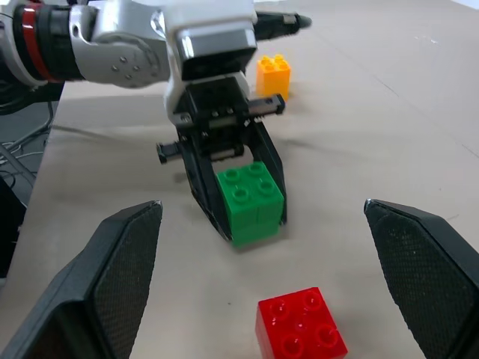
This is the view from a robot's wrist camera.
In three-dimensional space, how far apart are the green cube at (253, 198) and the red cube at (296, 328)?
68 mm

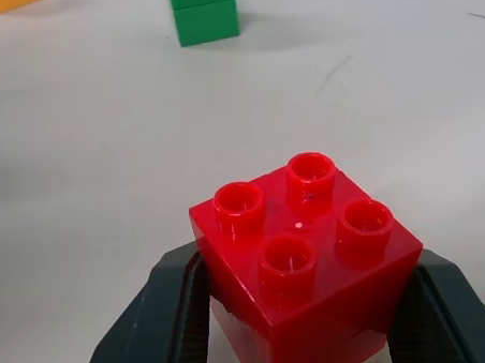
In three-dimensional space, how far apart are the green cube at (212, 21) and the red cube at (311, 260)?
165 mm

